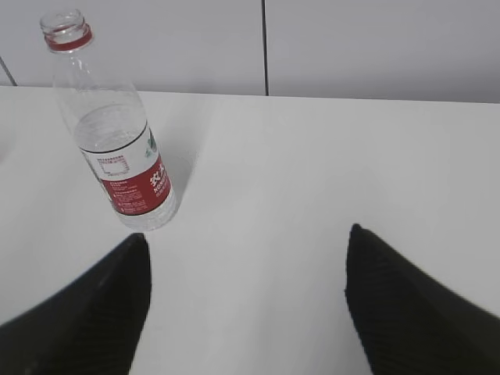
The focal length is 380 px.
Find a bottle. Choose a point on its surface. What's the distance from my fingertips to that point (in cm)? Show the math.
Where the fingertips would meet: at (248, 253), depth ≈ 12.1 cm
Bottle: at (103, 112), depth ≈ 29.6 cm
Forward = object depth - fingertip depth = 29.6 - 12.1 = 17.5 cm
Right of the fingertips ≈ -11.3 cm
Down from the fingertips ≈ -7.2 cm
Straight-line distance = √(forward² + right² + down²) = √(17.5² + (-11.3)² + (-7.2)²) = 22.0 cm
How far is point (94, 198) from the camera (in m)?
0.449
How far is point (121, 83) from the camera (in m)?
0.304
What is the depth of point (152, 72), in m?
0.574
